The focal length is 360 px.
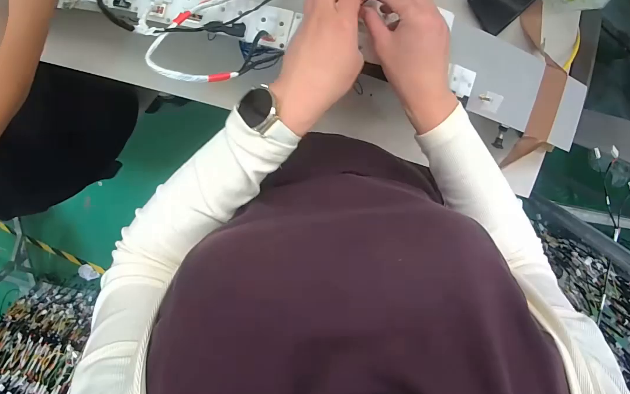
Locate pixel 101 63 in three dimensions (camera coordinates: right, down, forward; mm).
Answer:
(-335, -201, 462)

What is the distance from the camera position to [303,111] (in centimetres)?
30.0

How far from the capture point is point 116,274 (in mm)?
297

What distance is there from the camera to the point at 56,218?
1.438 meters

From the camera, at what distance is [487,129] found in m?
0.493

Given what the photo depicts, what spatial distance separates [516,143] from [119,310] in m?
0.543

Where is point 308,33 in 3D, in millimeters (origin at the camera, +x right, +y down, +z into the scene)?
(-5, -142, 292)

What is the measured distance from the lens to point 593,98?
137.8cm

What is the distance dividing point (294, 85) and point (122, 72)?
0.340 meters

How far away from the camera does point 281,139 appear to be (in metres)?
0.303

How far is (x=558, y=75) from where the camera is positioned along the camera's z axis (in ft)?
1.395

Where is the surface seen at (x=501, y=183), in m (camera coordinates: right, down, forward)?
(0.205, -0.010, 0.358)

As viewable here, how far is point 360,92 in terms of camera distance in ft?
1.591

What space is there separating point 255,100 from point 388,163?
22.2 centimetres

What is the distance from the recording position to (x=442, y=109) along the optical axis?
32.4 centimetres
